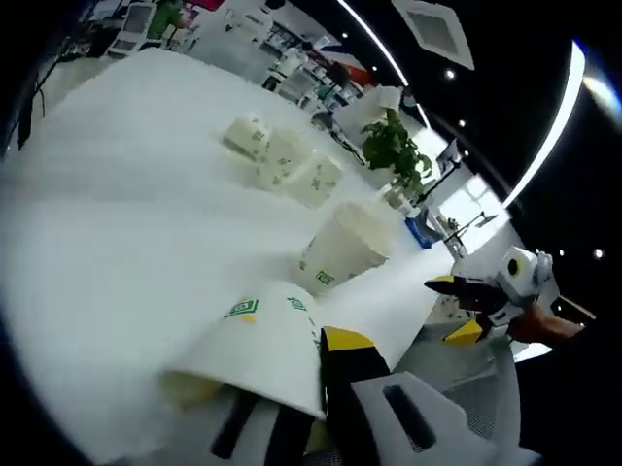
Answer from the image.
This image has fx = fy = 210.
Prompt: Who's closer to the camera, the spot at pixel x=226, y=151 or the spot at pixel x=142, y=198?
Response: The spot at pixel x=142, y=198

Prompt: Depth of the spot at pixel x=251, y=113 from the viewer?
Response: 288 mm

Prompt: The spot at pixel x=306, y=266 vs the spot at pixel x=468, y=305: is the first one nearer the camera? (Y/N)
Response: Y

Prompt: what is distance between the spot at pixel x=306, y=266 and the spot at pixel x=142, y=198
Response: 190 mm

